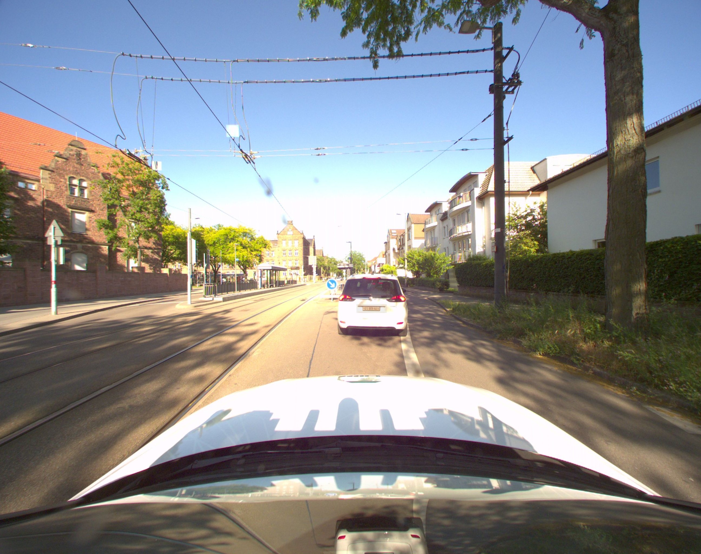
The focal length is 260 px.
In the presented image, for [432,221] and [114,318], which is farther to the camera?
[432,221]

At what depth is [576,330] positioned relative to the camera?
505 cm

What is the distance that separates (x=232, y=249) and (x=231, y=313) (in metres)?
45.2

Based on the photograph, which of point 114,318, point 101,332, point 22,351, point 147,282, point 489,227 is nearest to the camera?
point 22,351

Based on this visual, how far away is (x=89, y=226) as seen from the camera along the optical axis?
3136 centimetres

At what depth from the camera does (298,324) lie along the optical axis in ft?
28.2

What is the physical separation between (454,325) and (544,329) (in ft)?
10.5

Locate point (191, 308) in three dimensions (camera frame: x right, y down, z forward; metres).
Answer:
(-8.71, 1.75, 13.93)

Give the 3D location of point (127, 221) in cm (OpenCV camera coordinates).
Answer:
(-2698, -634, 3110)

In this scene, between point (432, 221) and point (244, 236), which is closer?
point (432, 221)

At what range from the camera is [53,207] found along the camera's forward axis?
28890 mm

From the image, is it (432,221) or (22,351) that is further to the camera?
(432,221)

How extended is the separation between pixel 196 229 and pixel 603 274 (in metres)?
67.3

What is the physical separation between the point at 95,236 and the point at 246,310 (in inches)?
1299

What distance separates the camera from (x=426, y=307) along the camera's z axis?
43.8ft

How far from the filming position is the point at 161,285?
93.3ft

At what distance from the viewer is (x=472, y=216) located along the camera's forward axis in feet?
83.3

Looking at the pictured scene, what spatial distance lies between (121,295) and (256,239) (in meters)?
36.1

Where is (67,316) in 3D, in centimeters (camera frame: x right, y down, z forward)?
(-1216, 171, 1109)

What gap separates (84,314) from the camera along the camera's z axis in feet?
39.8

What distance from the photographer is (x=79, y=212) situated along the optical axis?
30727 mm

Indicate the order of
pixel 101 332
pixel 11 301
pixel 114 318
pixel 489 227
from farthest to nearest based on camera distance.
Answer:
pixel 489 227 > pixel 11 301 > pixel 114 318 > pixel 101 332

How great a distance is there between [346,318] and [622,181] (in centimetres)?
583
